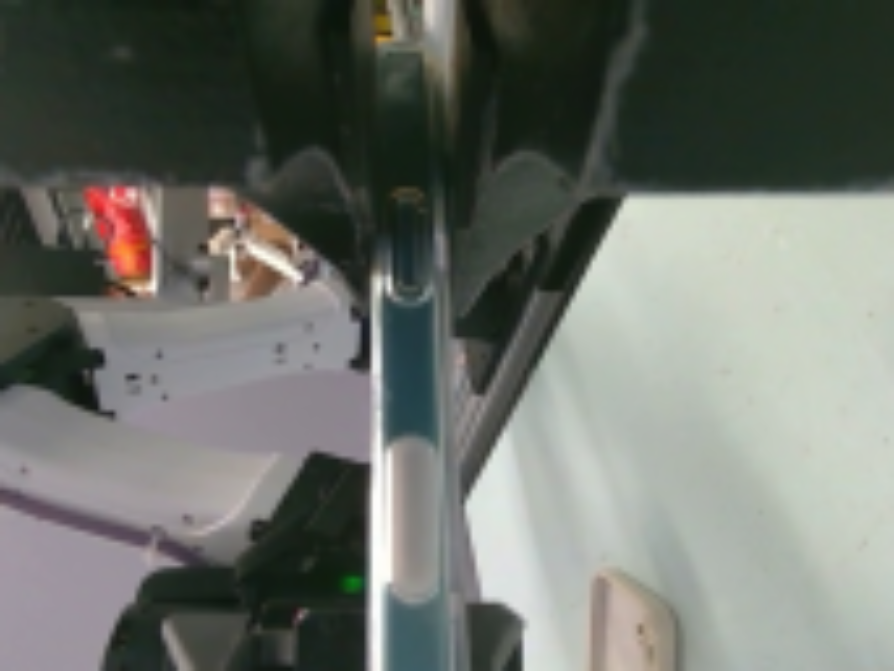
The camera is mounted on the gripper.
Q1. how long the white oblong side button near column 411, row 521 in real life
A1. 22 mm.

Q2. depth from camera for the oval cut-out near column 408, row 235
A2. 99 mm.

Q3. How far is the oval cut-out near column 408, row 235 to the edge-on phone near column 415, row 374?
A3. 23 mm.

